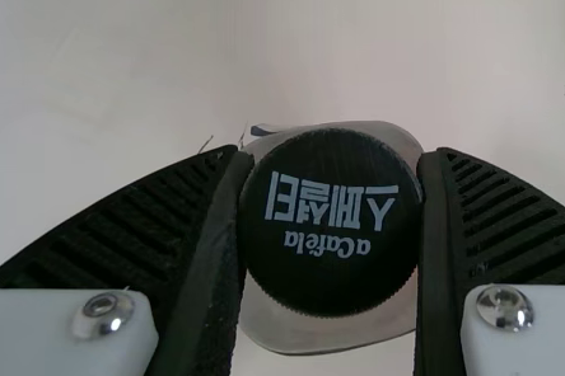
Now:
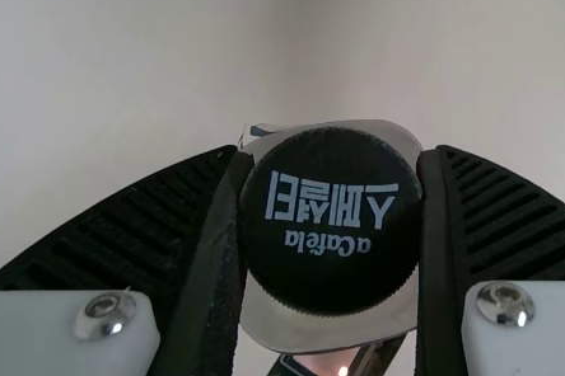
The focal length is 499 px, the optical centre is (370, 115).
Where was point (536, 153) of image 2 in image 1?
[450, 25]
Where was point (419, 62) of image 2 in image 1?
out of view
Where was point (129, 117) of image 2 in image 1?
[68, 50]
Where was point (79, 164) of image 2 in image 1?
[26, 99]
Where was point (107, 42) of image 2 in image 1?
out of view
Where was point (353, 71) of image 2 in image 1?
out of view
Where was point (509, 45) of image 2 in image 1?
out of view
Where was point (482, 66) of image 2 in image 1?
out of view
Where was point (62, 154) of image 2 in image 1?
[8, 92]
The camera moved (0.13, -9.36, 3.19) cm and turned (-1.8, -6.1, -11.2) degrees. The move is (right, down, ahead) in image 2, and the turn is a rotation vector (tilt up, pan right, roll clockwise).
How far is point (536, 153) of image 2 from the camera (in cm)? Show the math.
Match in image 1: (450, 25)
Lens distortion: small
With the camera's turn undone = (450, 25) rotated by (1.8, 6.1, 11.2) degrees = (524, 29)
Parallax in y = 29 - 153 = -124 px
Pixels from centre = 29 - 115 = -86 px
Depth = (focal length · move down - pixels from centre · move ahead) / parallax = (499 · (-9.36) - (-86) · 3.19) / (-124) = (-4670.64 - (-274.34)) / (-124) = -4396.3 / (-124) = 35.5 cm
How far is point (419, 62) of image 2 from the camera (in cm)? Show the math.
Match in image 1: out of view, so can't triangulate
Estimated depth ≈ 36.5 cm
